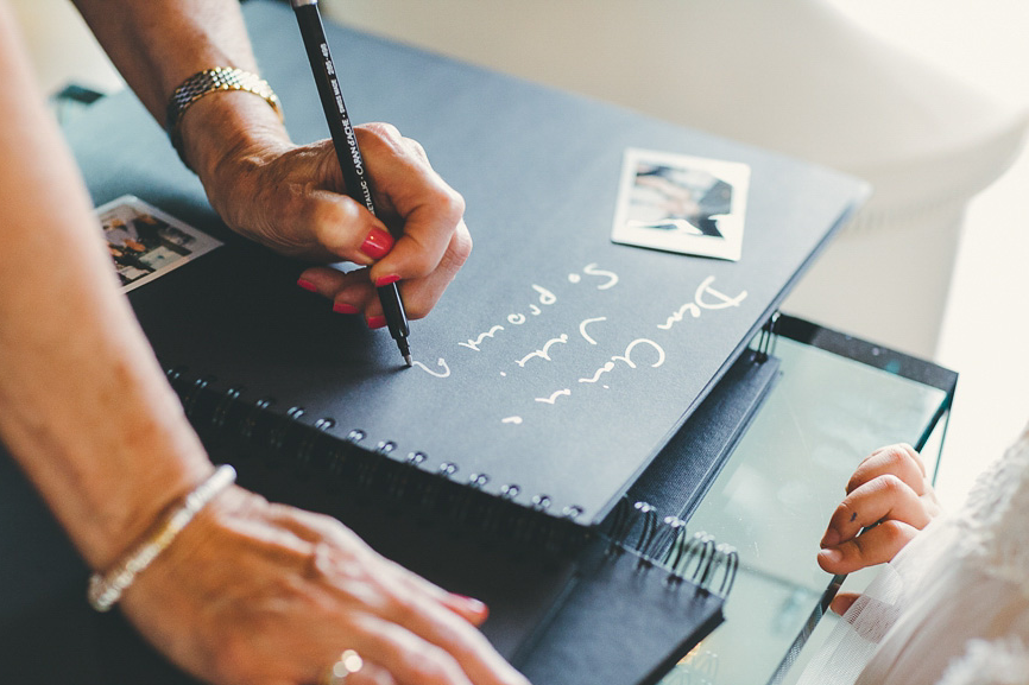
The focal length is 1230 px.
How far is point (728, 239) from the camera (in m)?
0.533
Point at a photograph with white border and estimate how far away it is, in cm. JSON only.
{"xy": [681, 204], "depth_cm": 55.5}
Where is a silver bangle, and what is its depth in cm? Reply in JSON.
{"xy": [155, 541], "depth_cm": 37.0}
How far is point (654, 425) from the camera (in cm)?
43.2
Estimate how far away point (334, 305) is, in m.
0.482
